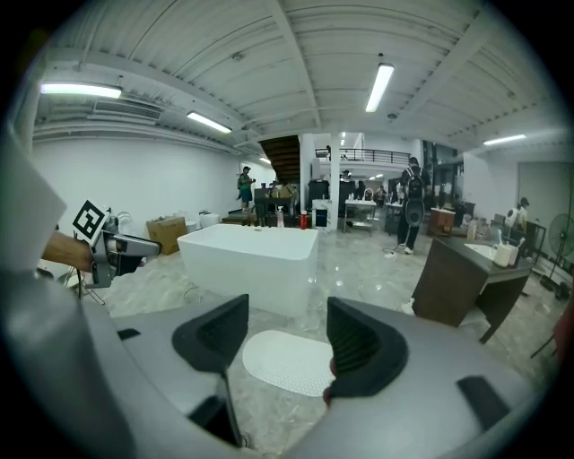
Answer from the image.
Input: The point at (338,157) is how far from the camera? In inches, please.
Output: about 120.4 in
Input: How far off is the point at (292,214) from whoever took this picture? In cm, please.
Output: about 370.0 cm
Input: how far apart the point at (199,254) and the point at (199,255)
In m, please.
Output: about 0.011 m
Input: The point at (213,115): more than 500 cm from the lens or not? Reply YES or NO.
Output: NO
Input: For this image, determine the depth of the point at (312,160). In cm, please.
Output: about 459.9 cm
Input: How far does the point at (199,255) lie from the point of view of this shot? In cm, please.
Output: about 113.9 cm
